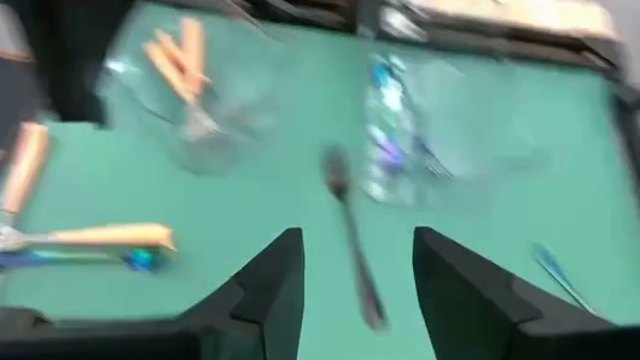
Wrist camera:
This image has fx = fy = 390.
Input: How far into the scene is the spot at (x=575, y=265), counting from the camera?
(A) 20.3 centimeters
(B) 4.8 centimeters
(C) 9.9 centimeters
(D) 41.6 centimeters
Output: D
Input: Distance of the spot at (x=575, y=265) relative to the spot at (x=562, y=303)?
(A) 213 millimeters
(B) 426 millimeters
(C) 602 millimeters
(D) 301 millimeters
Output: B
